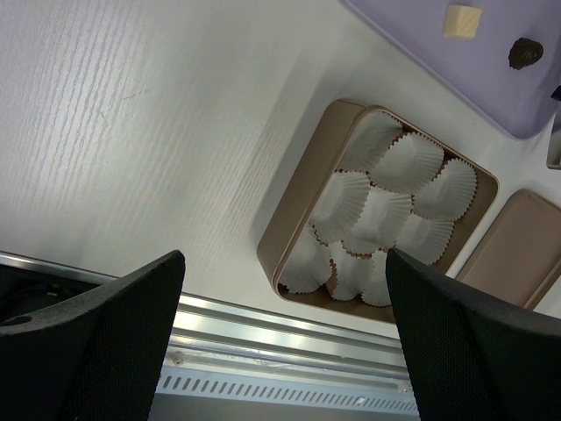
Prompt: How far forward, along the gripper's axis, is the vacant paper cup at column 339, row 206 from the tips of the jaws?
A. 10.0 centimetres
B. 14.3 centimetres
C. 20.4 centimetres
D. 29.1 centimetres
Response: B. 14.3 centimetres

Prompt: Looking at the image, does the vacant paper cup at column 339, row 206 sit to the right of the end effector?
A. No
B. Yes
Response: B. Yes

Prompt: how much do we shift the wrist sideways to center the fingers on the cream cube at column 462, row 17
A. 15.8 centimetres left
B. 15.8 centimetres right
Response: B. 15.8 centimetres right

Prompt: Along the gripper's pointing direction, how far is the fingertip plane from the cream cube at column 462, row 17?
A. 11.0 centimetres
B. 24.0 centimetres
Response: B. 24.0 centimetres

